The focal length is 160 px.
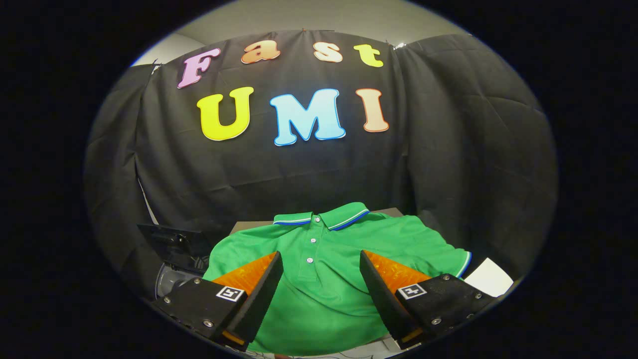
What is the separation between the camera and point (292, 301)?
142 millimetres

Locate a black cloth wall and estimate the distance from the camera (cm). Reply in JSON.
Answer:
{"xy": [448, 149], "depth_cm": 62.8}

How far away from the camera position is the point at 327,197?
0.878 metres

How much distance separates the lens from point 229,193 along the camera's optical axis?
0.758 metres

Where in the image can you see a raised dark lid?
(172, 239)

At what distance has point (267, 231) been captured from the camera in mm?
275

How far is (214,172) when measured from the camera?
712 mm

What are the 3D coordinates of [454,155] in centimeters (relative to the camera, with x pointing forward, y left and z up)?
(60.4, -65.8, 17.8)

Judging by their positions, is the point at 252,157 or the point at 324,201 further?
the point at 324,201

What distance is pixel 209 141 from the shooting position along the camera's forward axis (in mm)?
667

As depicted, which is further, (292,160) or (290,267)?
(292,160)

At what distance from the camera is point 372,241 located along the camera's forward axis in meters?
0.246

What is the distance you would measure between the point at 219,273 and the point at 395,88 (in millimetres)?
1197

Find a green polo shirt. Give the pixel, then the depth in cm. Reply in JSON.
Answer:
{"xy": [324, 289], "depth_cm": 15.9}

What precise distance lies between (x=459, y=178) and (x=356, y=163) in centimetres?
56.7

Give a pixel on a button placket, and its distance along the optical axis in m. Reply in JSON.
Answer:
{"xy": [310, 249], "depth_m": 0.230}

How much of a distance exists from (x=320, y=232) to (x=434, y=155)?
79.3 centimetres

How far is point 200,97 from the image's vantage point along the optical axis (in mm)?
556

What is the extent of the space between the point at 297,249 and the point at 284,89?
32.46 inches

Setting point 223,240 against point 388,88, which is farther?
point 388,88

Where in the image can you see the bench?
[249, 227]

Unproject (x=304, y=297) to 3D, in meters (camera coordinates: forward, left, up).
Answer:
(0.148, 0.022, -0.151)
